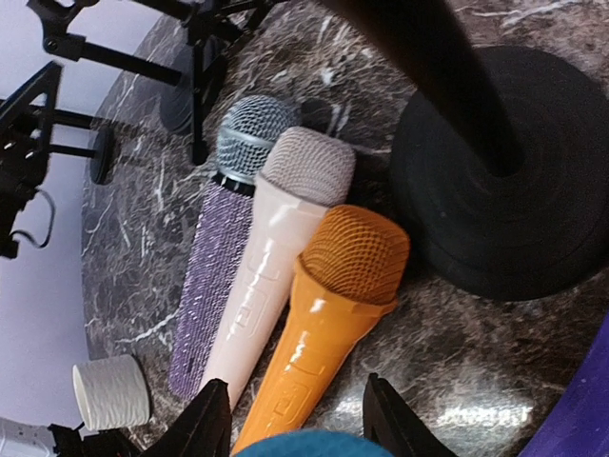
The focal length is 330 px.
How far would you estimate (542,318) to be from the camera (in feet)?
0.349

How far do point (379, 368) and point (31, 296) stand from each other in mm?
782

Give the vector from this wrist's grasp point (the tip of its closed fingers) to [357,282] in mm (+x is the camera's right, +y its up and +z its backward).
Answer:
(24, 31, -32)

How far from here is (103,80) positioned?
0.605 m

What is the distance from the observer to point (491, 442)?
0.366ft

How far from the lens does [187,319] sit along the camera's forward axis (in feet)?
0.712

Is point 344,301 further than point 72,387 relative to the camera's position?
No

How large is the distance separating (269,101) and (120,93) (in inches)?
20.12

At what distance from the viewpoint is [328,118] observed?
0.630ft

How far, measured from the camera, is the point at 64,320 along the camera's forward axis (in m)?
0.622

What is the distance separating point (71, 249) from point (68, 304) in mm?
133

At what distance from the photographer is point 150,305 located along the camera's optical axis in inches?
13.70

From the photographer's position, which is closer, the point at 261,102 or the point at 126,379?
the point at 261,102

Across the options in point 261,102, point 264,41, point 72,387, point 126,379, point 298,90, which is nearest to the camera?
point 261,102

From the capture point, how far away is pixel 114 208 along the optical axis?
0.468m

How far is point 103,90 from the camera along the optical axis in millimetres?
642

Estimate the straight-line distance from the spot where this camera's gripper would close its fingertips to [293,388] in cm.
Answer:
6.4

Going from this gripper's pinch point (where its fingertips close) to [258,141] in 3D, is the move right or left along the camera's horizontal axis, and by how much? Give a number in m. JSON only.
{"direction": "left", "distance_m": 0.021}

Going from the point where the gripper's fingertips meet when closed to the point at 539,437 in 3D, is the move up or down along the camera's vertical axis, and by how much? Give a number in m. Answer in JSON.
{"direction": "down", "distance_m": 0.029}

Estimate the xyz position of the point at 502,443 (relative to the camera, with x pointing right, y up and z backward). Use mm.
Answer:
(96, -99, -108)

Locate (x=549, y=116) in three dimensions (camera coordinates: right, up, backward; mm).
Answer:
(97, 43, -94)

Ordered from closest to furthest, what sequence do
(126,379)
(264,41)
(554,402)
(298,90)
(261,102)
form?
(554,402) < (261,102) < (298,90) < (264,41) < (126,379)

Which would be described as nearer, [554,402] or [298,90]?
[554,402]

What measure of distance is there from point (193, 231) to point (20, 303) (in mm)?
623

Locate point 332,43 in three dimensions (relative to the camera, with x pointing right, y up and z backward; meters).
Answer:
(0.025, 0.124, -0.193)

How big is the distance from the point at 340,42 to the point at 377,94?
0.053 m

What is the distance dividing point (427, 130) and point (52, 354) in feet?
2.760
